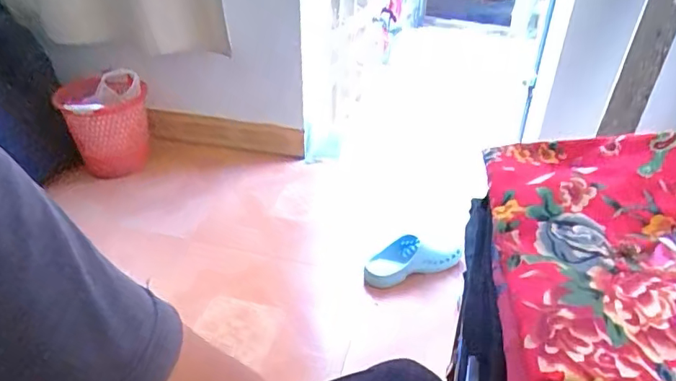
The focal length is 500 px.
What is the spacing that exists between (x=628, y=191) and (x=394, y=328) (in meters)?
0.812

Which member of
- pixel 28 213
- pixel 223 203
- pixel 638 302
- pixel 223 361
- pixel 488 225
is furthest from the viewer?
pixel 223 203

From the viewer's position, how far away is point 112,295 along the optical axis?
0.904 feet

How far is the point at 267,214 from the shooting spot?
1.445 m

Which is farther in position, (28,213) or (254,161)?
(254,161)

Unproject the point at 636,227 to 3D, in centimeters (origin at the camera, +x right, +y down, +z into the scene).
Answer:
(27.4, 3.4, 46.3)

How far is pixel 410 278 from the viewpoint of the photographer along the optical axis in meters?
1.237

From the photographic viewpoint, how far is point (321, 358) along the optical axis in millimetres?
1142

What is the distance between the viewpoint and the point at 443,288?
122.1 centimetres

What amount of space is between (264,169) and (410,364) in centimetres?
121.5

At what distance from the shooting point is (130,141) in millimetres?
1665

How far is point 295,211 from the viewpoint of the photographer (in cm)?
146.4

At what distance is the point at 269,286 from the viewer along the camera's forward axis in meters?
1.223

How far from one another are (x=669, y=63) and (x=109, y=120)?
158.8cm

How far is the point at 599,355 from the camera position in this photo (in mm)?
323

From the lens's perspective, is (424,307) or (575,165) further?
(424,307)

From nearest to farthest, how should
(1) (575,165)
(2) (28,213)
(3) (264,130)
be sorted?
(2) (28,213) < (1) (575,165) < (3) (264,130)

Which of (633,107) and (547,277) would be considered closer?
(547,277)

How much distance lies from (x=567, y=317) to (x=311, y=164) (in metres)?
1.366

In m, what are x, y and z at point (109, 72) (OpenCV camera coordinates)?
(-0.727, -0.374, 1.603)

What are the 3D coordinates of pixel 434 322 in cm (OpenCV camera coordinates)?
(23.0, 31.3, 119.8)

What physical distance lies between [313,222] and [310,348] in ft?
1.248

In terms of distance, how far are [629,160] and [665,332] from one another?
0.753ft
